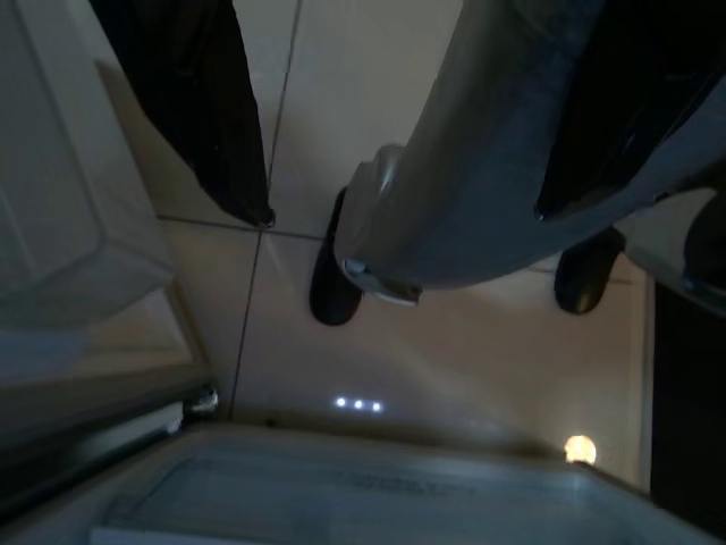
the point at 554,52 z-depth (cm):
8.3
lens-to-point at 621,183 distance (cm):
8.4
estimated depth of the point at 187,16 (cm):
6.7
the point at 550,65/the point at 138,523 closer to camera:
point at 550,65
